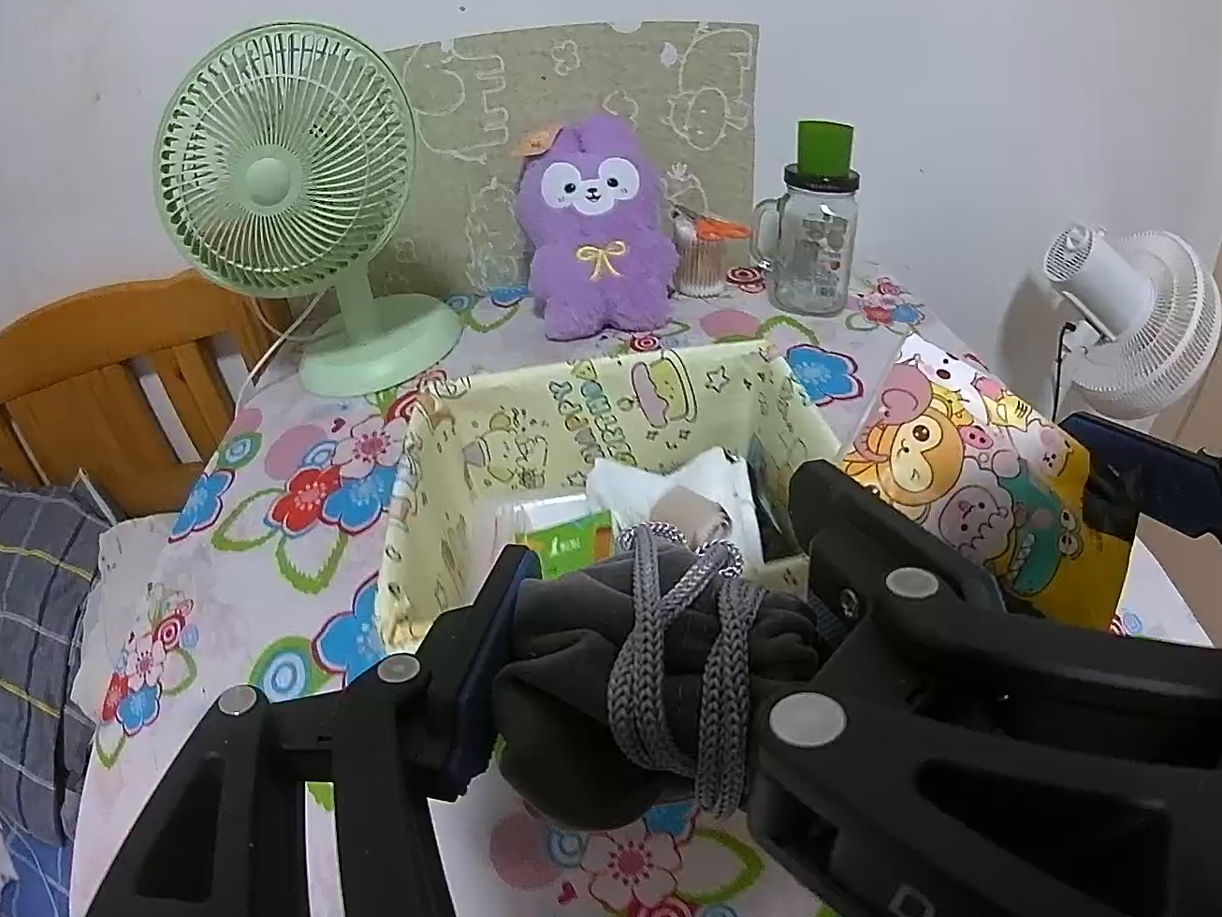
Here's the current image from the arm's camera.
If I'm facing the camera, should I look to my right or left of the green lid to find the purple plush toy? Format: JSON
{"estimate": "right"}

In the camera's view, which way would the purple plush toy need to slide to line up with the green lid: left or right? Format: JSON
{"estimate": "right"}

